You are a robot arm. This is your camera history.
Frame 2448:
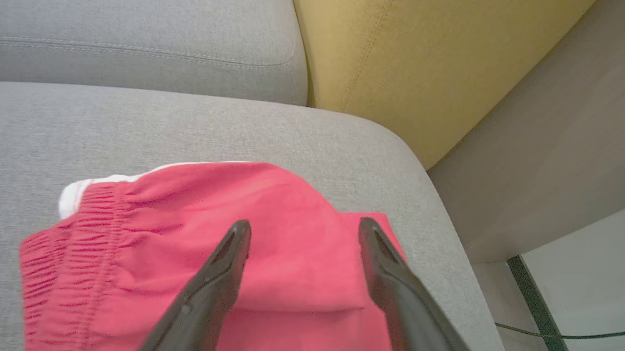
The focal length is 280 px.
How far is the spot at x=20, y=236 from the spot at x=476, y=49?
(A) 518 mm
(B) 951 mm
A
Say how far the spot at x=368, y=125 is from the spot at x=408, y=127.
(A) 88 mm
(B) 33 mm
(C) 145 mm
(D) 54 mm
C
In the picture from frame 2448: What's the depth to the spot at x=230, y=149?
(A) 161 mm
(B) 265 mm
B
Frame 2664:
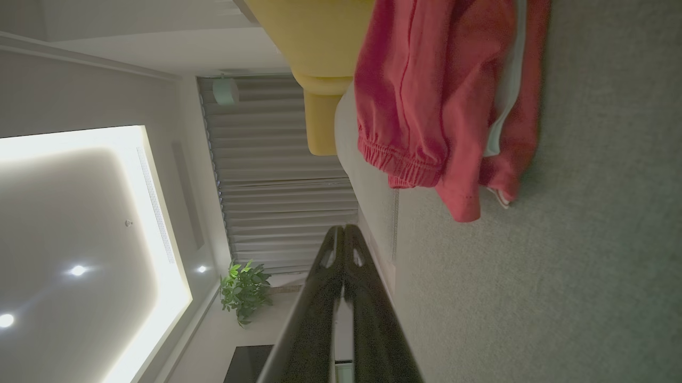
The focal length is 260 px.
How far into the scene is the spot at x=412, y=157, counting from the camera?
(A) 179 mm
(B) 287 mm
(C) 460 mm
A
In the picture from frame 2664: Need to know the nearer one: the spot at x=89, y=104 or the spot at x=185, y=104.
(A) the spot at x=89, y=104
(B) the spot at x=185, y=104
A
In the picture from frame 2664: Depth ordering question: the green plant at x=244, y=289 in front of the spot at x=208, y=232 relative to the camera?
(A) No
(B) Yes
B
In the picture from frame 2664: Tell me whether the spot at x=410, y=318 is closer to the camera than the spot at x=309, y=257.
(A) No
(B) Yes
B
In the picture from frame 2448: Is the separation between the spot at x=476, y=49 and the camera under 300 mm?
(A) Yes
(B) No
B
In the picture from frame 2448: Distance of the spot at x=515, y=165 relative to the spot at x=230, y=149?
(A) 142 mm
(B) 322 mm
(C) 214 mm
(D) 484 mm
D
